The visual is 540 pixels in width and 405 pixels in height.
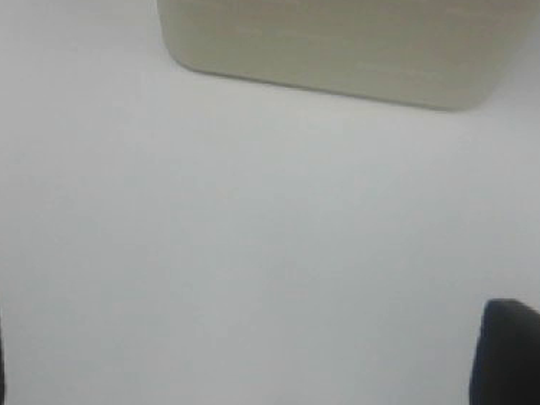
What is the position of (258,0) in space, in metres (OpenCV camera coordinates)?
(-0.006, -0.113, 0.397)

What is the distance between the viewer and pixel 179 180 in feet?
1.390

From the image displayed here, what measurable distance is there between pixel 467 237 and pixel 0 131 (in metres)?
0.283

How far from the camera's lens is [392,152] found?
449 mm

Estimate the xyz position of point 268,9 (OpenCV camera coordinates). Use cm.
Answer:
(-0.1, -10.9, 40.2)

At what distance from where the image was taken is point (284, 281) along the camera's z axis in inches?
15.63

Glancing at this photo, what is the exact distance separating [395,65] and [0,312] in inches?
10.33

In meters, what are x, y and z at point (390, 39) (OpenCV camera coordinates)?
(0.069, -0.093, 0.412)

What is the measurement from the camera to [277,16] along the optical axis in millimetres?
407

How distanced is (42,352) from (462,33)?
28.1 cm

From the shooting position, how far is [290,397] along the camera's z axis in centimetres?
36.6

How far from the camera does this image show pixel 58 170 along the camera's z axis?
16.47 inches

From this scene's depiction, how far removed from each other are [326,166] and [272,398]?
0.473ft

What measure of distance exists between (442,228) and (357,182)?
0.055 m

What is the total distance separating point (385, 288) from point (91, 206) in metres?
0.171

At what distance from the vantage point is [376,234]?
16.45 inches

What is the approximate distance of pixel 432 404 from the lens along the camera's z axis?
371 mm

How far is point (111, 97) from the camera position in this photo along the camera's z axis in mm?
450
